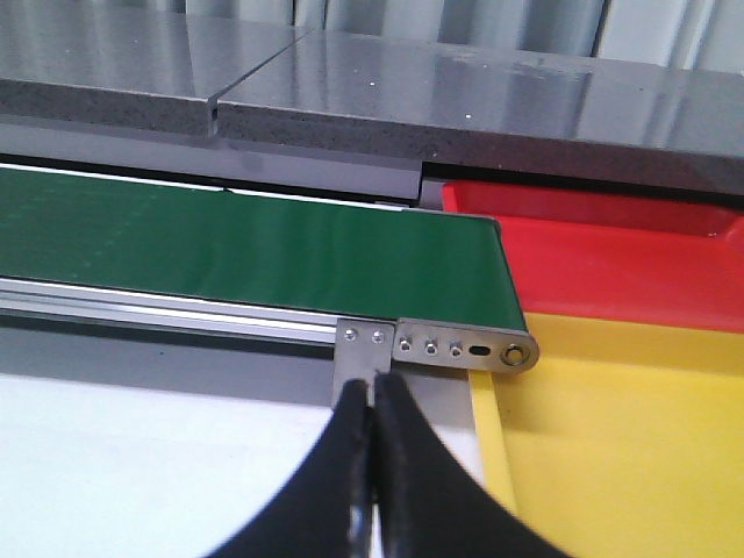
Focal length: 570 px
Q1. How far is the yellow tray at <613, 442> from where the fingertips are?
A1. 28.0 centimetres

